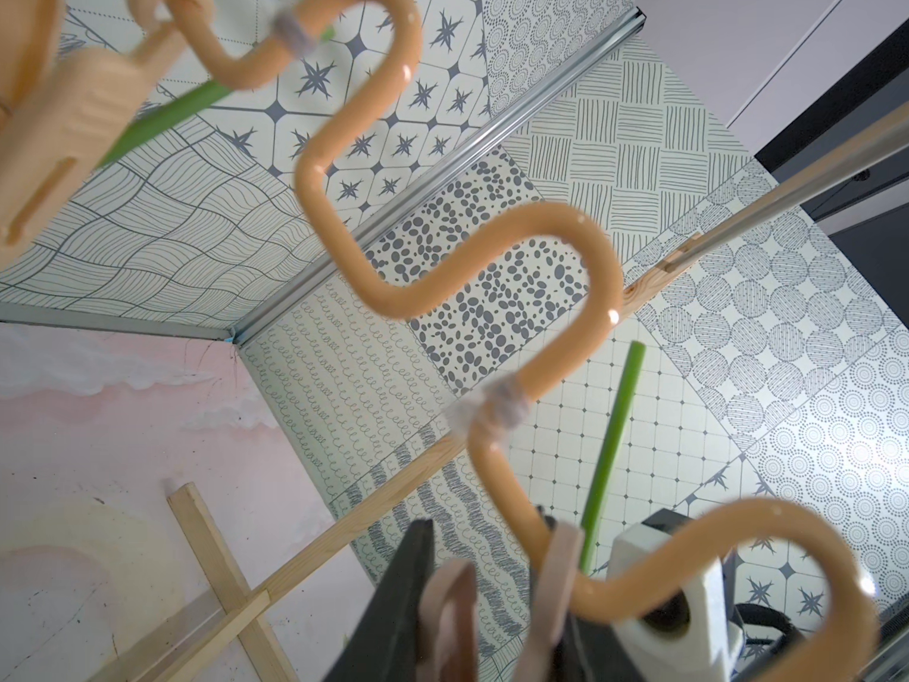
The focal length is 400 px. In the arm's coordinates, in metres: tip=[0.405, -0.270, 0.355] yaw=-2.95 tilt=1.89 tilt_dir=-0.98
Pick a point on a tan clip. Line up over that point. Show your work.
Tan clip: at (448, 626)
Spot straight below the gripper: below the image
Gap right in the image: about -0.003 m
Gap up in the image: about -0.028 m (measured in the arm's xy plane; from this camera angle, the point appears above the landing spot)
Image right, in the arm's axes = (cos(yaw), sin(yaw)) = (cos(-2.95), sin(-2.95)) = (-0.982, -0.190)
Image up, in the arm's axes = (-sin(yaw), cos(yaw)) = (0.190, -0.982)
Move = gap right * image right + gap up * image up = -0.003 * (-0.982, -0.190) + (-0.028) * (0.190, -0.982) = (-0.002, 0.028) m
Target = tip + move = (0.405, -0.270) + (-0.002, 0.028) = (0.403, -0.242) m
Length of the move = sqrt((-0.002)^2 + 0.028^2) = 0.028 m
Lined up before the move (within 0.02 m)? 0.028 >= 0.02, so no
